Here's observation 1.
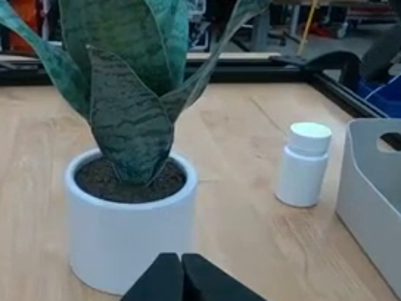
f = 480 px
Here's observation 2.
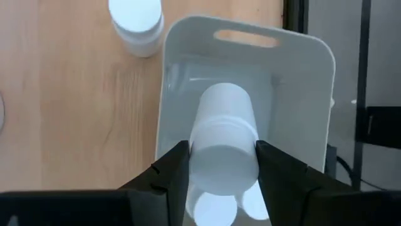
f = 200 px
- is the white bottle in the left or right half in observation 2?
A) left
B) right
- A
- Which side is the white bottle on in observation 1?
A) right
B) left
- A
